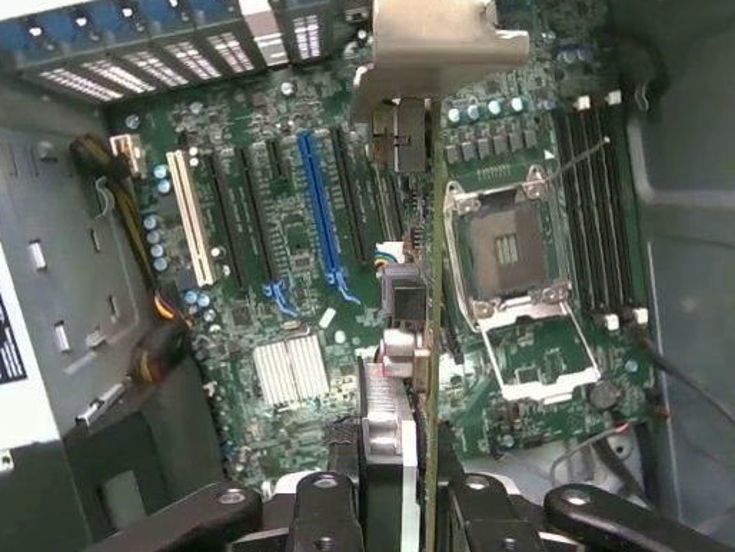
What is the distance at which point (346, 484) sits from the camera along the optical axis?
10.9 centimetres

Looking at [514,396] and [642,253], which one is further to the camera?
[642,253]

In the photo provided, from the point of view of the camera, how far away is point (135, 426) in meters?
0.258

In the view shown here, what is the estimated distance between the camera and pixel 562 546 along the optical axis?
9.7 cm

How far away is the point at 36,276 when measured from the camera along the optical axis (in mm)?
239

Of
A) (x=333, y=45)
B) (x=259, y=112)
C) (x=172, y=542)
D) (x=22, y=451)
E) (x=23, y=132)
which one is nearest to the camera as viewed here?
(x=172, y=542)

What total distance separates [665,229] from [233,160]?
0.907 ft

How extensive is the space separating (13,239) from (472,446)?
0.309 m

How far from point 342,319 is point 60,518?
0.196m

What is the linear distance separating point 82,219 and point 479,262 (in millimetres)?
241

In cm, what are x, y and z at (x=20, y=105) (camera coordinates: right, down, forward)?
(-16.0, -7.9, 25.4)

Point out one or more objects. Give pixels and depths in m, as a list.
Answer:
- CPU socket (512, 258): 0.377 m
- motherboard (258, 265): 0.368 m
- gpu (403, 393): 0.144 m
- bracket (429, 29): 0.091 m

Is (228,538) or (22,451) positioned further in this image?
(22,451)

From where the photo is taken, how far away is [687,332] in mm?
355

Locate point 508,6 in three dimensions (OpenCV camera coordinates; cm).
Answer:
(8.8, -16.9, 35.1)

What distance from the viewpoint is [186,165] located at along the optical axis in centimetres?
34.7

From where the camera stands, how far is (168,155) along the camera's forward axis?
341 mm

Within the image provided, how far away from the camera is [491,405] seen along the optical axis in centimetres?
39.2
